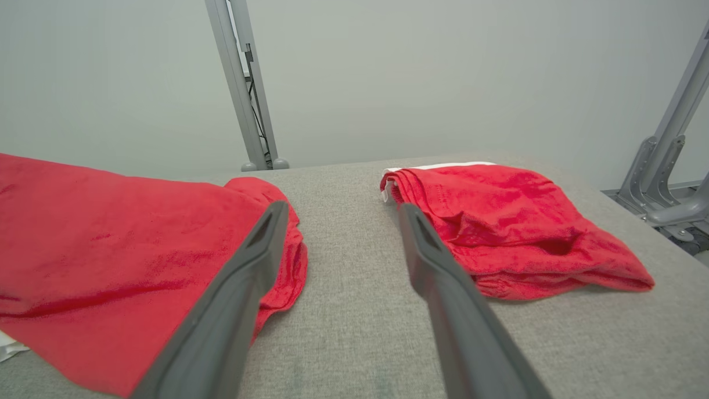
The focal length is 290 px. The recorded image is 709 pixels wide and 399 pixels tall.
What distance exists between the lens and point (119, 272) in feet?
0.648

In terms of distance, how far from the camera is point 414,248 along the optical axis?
0.087 meters

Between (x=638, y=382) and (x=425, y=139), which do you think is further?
(x=425, y=139)

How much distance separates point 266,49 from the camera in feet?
1.850

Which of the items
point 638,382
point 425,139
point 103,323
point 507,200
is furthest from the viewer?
point 425,139

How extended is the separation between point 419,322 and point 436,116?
0.570 metres

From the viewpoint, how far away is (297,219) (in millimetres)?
276

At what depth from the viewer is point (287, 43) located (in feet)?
1.839

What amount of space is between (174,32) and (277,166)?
1.105 ft

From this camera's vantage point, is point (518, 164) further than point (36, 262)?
Yes

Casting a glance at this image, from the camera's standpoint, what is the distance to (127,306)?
19.1 cm

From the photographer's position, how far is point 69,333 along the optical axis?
6.86 inches

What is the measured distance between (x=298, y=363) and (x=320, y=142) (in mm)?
567

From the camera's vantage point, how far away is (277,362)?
167 millimetres

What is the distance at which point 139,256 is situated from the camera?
0.206m

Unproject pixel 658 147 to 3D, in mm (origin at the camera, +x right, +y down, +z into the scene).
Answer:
(772, -131, 700)

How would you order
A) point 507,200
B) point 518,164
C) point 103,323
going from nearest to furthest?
point 103,323 → point 507,200 → point 518,164

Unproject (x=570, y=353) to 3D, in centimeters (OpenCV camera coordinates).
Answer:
(12.6, 9.0, 16.4)

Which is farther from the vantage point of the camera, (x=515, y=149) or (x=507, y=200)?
(x=515, y=149)

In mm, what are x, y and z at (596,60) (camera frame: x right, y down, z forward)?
(535, -307, 613)

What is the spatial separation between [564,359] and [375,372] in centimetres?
10.8

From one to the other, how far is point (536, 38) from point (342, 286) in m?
0.671

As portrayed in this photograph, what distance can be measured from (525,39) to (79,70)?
927 mm
